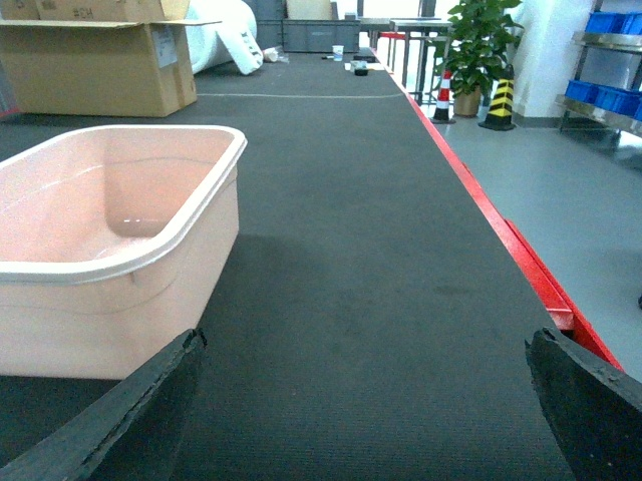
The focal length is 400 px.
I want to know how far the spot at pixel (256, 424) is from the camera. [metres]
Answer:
Depth: 0.326 metres.
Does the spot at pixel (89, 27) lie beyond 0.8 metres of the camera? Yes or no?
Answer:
yes
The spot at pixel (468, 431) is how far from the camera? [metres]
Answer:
It's 0.319 metres away.
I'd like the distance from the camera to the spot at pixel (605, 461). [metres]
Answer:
It's roughly 0.077 metres from the lens.
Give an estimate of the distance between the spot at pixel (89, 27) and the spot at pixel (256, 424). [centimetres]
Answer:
Estimated: 110.6 centimetres.
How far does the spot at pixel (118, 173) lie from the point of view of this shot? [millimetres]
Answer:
538 millimetres, roughly.
